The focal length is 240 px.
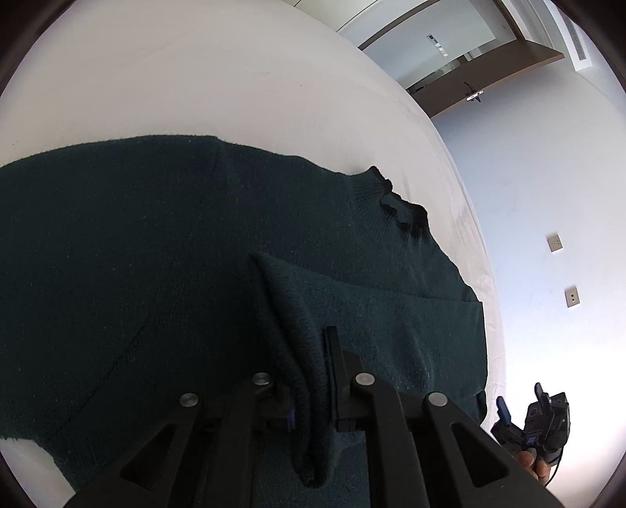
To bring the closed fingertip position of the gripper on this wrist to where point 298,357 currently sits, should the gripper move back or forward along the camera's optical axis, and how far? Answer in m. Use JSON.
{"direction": "back", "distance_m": 0.043}

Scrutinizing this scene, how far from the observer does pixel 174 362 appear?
0.084m

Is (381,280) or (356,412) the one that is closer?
(356,412)

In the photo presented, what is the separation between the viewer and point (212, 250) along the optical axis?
0.109m

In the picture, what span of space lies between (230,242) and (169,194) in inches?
1.64

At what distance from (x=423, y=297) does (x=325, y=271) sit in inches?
5.00

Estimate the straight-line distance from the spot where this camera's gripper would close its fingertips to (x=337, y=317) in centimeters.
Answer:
1.7

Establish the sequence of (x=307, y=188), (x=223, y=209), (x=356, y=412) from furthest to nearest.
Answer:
(x=307, y=188), (x=223, y=209), (x=356, y=412)

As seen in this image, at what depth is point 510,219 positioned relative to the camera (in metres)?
1.137

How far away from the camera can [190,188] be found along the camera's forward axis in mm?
109

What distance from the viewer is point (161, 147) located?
0.100 meters

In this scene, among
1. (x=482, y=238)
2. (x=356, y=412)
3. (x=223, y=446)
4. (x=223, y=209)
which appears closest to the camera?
(x=223, y=446)

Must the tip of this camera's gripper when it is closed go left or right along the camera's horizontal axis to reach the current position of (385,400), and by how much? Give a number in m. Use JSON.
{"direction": "right", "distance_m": 0.023}

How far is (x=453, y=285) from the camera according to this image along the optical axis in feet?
0.921

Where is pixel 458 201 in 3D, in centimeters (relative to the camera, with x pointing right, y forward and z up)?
(39.0, 54.1, 18.8)

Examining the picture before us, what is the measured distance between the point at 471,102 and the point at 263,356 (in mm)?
2430

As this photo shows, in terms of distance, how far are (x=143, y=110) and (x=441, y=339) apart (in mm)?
323

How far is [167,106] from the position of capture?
116mm

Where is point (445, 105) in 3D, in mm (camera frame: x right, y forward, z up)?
(1142, 1469, 1423)

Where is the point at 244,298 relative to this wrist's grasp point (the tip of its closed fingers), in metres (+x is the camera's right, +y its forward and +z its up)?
(-0.032, -0.019, 0.022)

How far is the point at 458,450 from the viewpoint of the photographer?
0.136 feet

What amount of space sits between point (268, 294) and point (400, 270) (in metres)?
0.145

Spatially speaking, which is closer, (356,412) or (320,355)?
(356,412)

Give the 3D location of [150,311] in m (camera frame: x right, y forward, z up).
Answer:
(-0.069, 0.085, -0.017)

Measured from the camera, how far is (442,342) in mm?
215

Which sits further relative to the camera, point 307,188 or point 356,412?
point 307,188
